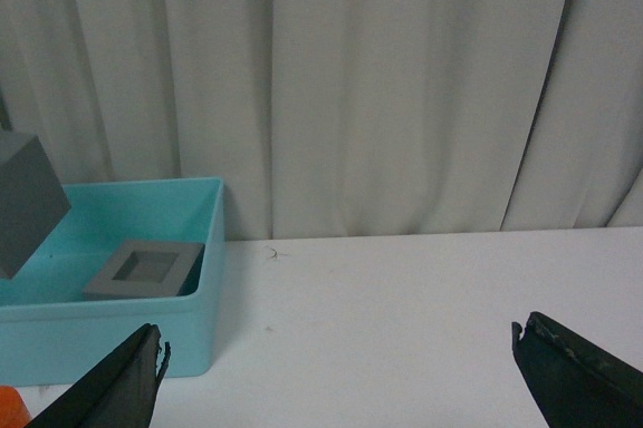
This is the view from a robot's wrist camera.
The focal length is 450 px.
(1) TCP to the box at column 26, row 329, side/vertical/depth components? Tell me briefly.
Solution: Shift 22.5 centimetres to the left, 18.6 centimetres down and 19.8 centimetres forward.
